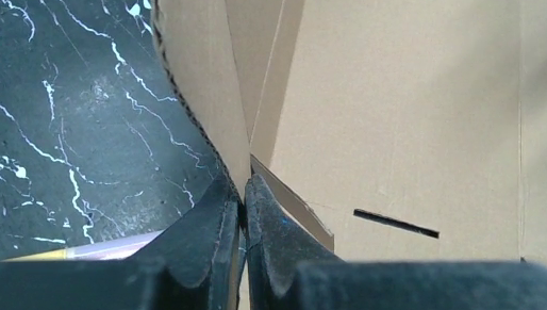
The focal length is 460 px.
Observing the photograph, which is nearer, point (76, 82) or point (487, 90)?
point (76, 82)

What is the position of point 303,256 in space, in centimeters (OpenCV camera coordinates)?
(0.5, 1.8, 8.2)

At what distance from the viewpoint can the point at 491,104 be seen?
1.146ft

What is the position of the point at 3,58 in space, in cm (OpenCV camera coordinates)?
(-17.3, -6.2, 28.1)

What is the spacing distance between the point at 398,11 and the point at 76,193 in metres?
0.267

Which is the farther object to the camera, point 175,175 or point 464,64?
point 464,64

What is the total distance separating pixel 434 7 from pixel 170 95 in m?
0.219

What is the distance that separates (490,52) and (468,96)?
0.151 ft

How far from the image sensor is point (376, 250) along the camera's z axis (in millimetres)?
298

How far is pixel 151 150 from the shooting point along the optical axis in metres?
0.287

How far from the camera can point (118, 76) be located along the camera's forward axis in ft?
0.969

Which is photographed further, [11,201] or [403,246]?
[403,246]

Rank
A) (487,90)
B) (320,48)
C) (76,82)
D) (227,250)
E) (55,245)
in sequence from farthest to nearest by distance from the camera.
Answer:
1. (487,90)
2. (320,48)
3. (76,82)
4. (55,245)
5. (227,250)

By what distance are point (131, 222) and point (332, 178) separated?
13.0cm

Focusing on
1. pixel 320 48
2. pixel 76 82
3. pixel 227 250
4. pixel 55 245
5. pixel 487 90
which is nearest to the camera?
pixel 227 250

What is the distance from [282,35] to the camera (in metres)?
0.327

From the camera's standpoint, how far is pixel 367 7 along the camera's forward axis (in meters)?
0.349

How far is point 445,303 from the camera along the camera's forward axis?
3.3 centimetres

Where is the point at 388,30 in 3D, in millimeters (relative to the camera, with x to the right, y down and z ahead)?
(87, -95, 348)

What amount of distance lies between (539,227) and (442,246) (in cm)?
7.8

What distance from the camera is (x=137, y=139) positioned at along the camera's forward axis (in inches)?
11.32

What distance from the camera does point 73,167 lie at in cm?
27.4

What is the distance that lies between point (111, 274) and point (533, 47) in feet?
1.369
